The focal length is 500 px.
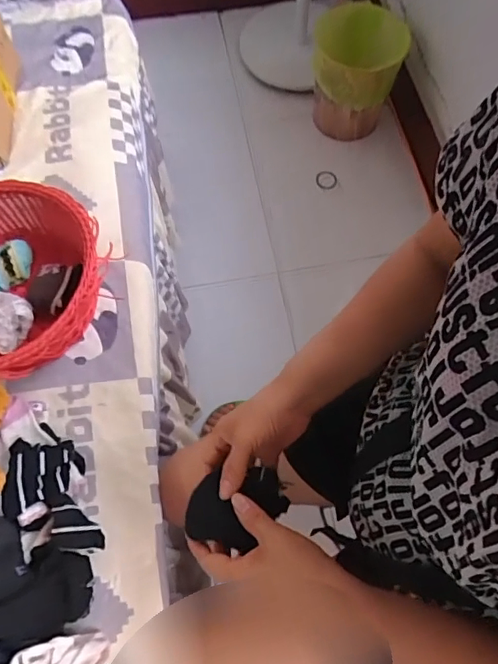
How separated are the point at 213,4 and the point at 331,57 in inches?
28.29

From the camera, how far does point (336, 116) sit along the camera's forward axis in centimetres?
132.0

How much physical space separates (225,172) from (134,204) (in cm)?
99.0

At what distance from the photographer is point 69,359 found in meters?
0.689

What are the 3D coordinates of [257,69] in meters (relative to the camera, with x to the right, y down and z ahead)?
(0.025, -0.791, 1.516)

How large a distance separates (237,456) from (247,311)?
0.861 meters

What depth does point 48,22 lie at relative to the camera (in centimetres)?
97.8

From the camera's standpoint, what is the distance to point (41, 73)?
915 mm

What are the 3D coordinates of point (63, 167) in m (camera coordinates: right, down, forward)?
(-0.295, -0.261, 0.802)

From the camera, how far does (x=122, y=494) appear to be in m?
0.627

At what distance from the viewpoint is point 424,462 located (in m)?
0.356

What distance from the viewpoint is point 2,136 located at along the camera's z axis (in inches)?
31.82

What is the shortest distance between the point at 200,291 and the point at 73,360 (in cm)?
58.4

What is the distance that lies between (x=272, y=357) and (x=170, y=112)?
79.6 centimetres

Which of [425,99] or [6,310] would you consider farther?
[425,99]

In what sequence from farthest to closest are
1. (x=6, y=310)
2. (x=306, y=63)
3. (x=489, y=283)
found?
(x=306, y=63) > (x=6, y=310) > (x=489, y=283)

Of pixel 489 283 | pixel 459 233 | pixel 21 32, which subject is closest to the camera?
pixel 489 283

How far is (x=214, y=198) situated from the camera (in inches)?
71.53

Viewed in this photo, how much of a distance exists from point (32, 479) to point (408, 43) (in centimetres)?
123.8

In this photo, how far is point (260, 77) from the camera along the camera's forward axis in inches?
59.79

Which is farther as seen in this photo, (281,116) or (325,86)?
(281,116)

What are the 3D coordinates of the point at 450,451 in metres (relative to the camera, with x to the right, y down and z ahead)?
(0.134, 0.079, 0.333)

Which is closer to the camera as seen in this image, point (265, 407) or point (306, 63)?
point (265, 407)
